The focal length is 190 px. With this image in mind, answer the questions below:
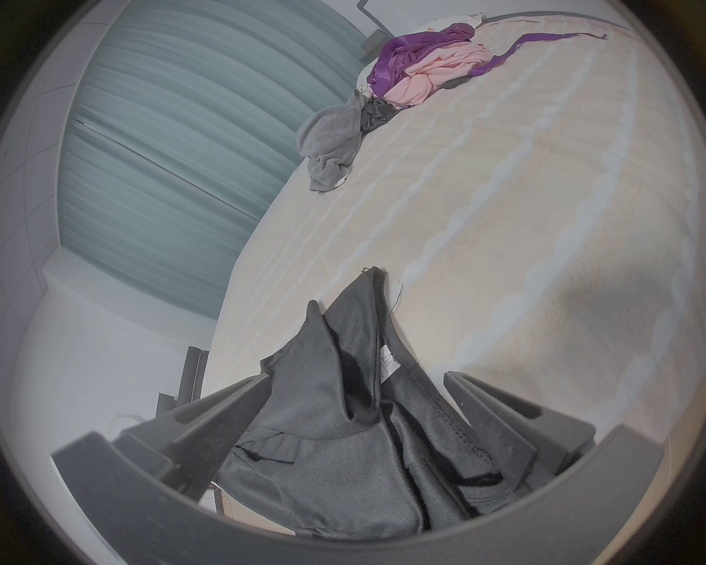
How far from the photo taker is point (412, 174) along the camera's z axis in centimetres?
20.2

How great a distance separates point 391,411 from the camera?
0.346 ft

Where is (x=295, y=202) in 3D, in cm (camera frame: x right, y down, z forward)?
(-18.9, -26.3, 58.5)

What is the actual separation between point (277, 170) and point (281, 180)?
0.086m

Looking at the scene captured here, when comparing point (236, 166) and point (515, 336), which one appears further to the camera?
point (236, 166)

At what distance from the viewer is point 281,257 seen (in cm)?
43.7

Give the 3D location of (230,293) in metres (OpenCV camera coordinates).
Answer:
(-0.653, 0.058, 0.913)

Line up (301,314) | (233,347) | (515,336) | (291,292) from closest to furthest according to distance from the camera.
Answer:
(515,336) → (301,314) → (291,292) → (233,347)

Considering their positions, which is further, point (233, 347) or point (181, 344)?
point (181, 344)

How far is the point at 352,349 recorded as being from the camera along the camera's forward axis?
5.77 inches

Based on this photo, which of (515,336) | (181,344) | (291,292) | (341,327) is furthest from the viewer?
(181,344)

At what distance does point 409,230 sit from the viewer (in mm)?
173

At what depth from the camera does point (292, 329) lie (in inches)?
10.31

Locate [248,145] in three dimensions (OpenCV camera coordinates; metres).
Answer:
(-0.778, -1.023, 1.117)

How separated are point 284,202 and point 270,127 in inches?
34.95

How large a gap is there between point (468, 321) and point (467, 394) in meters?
0.051

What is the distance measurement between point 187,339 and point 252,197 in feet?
6.116

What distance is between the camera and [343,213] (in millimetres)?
285

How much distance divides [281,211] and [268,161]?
0.909 meters

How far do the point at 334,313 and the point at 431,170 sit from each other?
0.182m

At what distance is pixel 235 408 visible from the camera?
5.9 centimetres

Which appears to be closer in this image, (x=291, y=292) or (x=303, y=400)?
(x=303, y=400)

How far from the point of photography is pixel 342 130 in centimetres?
35.6
